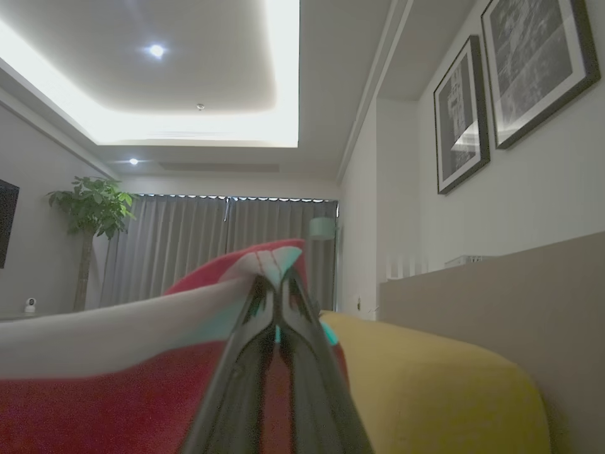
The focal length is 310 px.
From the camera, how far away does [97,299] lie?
3.673m

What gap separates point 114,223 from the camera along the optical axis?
3.221 metres

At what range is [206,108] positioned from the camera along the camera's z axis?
2979mm

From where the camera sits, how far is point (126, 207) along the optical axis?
345.6 cm

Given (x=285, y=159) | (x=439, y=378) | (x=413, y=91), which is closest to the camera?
(x=439, y=378)

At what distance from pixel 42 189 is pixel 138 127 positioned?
1143 millimetres

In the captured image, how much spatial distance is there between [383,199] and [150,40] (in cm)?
196.0

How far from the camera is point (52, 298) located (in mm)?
2938

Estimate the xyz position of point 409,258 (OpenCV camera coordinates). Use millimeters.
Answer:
(652, 194, 1946)

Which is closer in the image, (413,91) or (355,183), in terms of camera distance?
(413,91)

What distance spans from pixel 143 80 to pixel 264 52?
3.646ft

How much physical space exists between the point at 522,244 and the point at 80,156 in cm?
400.8

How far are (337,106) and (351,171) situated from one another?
67.9 centimetres

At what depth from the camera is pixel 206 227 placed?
402.0 centimetres

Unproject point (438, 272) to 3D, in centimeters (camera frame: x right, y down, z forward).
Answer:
(47.8, 16.3, 112.4)

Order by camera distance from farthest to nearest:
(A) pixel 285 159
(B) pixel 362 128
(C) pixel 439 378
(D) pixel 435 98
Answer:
(A) pixel 285 159 → (B) pixel 362 128 → (D) pixel 435 98 → (C) pixel 439 378

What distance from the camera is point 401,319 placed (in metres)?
1.481

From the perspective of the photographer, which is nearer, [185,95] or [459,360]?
[459,360]

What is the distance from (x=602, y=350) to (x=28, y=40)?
11.088ft

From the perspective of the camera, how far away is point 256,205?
412.2 centimetres

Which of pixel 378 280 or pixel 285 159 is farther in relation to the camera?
pixel 285 159

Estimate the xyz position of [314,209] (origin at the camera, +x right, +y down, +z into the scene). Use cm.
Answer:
(15.4, -23.0, 414.3)

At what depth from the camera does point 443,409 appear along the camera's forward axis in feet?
1.769
